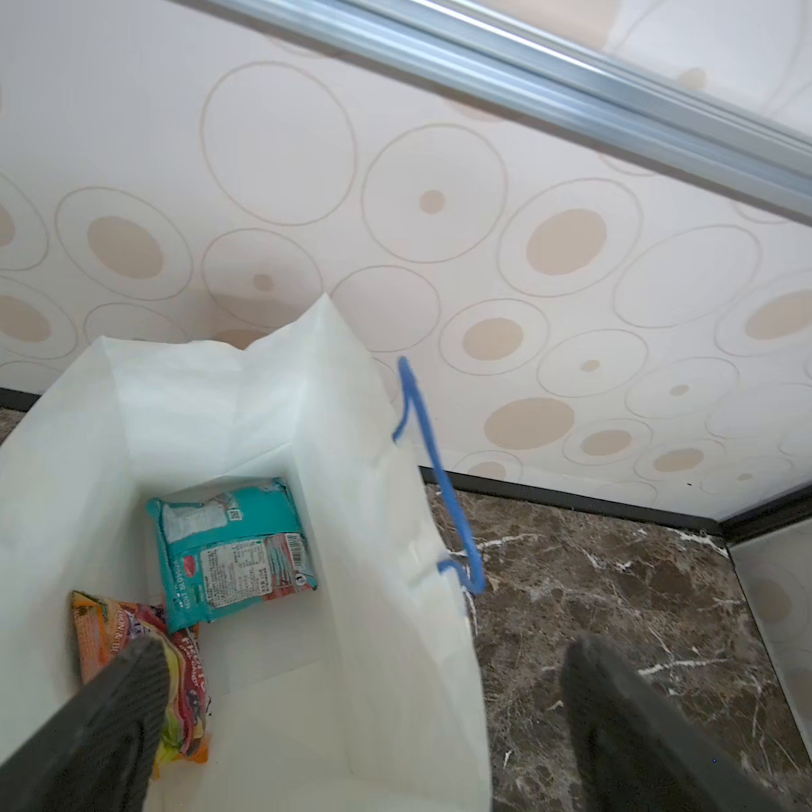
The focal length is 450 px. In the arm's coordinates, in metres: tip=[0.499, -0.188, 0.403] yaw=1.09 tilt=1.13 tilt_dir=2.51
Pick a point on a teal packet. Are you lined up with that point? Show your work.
Teal packet: at (230, 543)
Spot straight below the gripper: (231, 742)
Error right in the image ≈ -0.027 m
Error up in the image ≈ 0.138 m
Image right, in the arm's axes = (cos(yaw), sin(yaw)) = (cos(1.09), sin(1.09)) = (0.462, 0.887)
Image up, in the arm's axes = (-sin(yaw), cos(yaw)) = (-0.887, 0.462)
Move = error right × image right + error up × image up = -0.027 × (0.462, 0.887) + 0.138 × (-0.887, 0.462) = (-0.135, 0.040) m
New position = tip + move = (0.499, -0.188) + (-0.135, 0.040) = (0.364, -0.148) m
Length of the move = √((-0.135)² + 0.040²) = 0.141 m
Lined up (within 0.02 m)? 0.141 ≥ 0.02, so no
